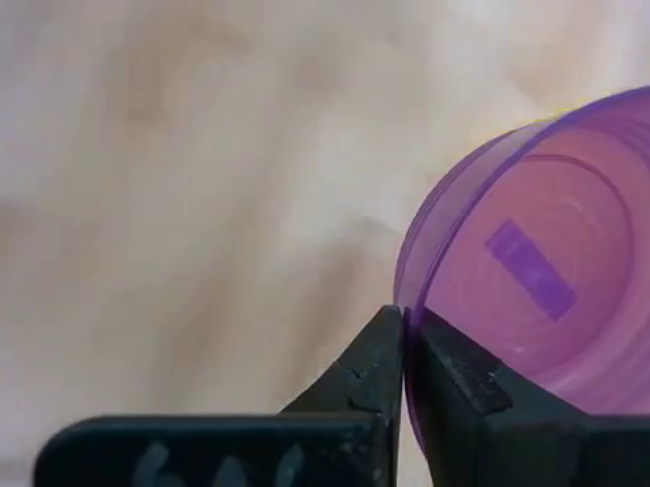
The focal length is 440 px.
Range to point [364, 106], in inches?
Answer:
13.9
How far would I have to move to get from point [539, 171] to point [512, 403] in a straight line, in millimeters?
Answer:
98
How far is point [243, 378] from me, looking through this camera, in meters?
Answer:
0.330
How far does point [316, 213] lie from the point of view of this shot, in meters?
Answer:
0.344
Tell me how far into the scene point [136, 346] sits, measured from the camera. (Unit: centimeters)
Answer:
32.7
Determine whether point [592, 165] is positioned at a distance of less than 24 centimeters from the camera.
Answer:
yes
